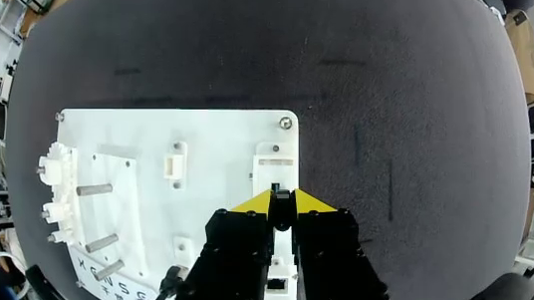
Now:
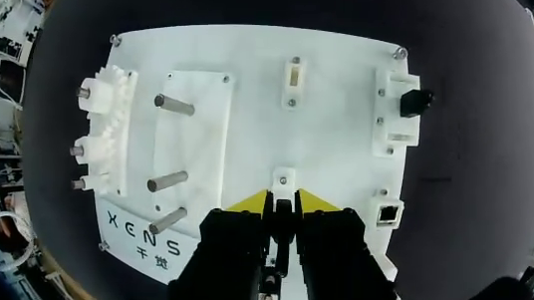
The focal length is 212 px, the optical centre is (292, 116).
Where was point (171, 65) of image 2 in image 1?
[96, 145]
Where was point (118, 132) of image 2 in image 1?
[70, 198]
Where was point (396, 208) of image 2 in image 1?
[282, 280]
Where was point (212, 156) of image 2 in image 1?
[131, 225]
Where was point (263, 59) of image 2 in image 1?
[155, 143]
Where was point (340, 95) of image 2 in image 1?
[219, 175]
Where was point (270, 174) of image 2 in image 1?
[172, 241]
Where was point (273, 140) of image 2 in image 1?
[170, 214]
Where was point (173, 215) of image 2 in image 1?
[115, 265]
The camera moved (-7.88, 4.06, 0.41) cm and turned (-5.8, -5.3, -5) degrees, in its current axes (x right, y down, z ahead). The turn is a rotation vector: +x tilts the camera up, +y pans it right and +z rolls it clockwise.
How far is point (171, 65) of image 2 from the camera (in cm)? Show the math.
In image 1: (96, 145)
Lens distortion: too large to triangulate
Depth by eye ~ 15.5 cm
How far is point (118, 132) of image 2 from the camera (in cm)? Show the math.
In image 1: (70, 198)
Lens distortion: too large to triangulate
Depth by eye ~ 14.3 cm
